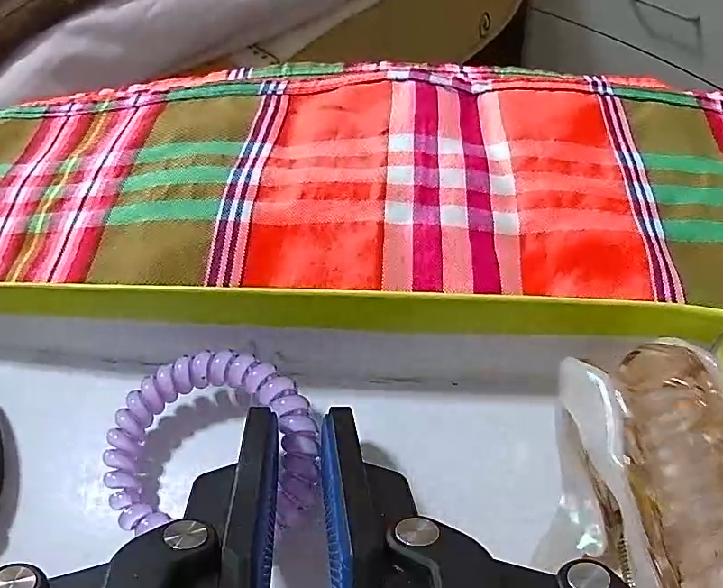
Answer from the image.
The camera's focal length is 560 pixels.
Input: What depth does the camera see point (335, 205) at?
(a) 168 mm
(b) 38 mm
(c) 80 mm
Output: (a) 168 mm
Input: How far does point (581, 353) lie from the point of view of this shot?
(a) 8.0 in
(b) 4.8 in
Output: (b) 4.8 in
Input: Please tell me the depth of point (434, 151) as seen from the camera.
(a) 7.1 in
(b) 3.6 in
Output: (a) 7.1 in
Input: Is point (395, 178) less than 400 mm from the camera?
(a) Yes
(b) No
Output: (a) Yes
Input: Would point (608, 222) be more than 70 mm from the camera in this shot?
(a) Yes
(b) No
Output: (a) Yes
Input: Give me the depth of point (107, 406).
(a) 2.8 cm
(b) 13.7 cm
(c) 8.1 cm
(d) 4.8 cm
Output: (b) 13.7 cm
